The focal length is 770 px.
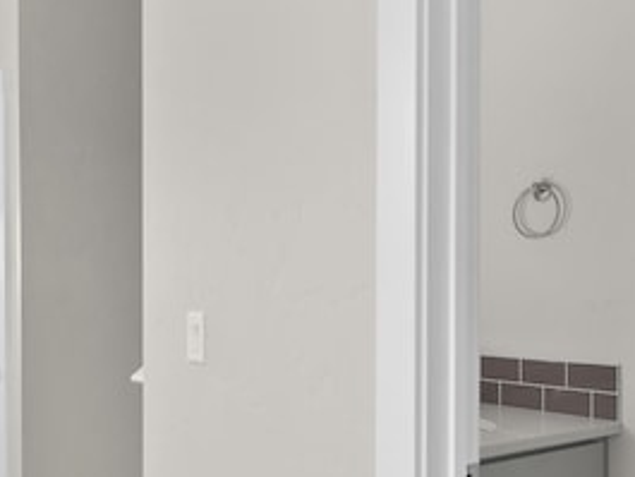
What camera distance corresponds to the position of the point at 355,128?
1312 millimetres

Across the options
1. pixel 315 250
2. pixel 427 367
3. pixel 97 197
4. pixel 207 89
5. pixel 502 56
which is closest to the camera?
pixel 427 367

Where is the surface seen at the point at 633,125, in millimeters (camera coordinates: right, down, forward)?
(818, -284, 2105)

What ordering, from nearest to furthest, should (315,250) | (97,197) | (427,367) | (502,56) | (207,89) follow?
(427,367) < (315,250) < (207,89) < (502,56) < (97,197)

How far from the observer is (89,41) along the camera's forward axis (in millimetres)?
2972

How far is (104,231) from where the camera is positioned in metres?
2.95

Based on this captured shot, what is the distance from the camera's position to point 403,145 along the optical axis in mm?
1194

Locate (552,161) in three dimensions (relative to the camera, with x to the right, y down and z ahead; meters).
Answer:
(0.66, -0.21, 2.27)

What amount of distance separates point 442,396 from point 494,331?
1.28 m

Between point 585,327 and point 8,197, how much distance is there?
2043 mm

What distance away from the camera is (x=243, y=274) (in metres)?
1.57

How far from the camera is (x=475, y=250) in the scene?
121 cm

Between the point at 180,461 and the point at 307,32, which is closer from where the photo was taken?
the point at 307,32

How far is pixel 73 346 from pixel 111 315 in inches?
7.7

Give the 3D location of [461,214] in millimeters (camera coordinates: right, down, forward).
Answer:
(216, -33, 1199)

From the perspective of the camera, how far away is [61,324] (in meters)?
2.80

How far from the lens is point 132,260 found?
3007 mm

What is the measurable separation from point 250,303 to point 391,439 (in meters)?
0.48

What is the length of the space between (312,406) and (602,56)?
53.6 inches

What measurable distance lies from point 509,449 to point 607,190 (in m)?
0.80

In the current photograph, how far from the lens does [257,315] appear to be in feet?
4.99

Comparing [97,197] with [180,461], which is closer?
[180,461]

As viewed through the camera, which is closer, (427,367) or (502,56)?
(427,367)
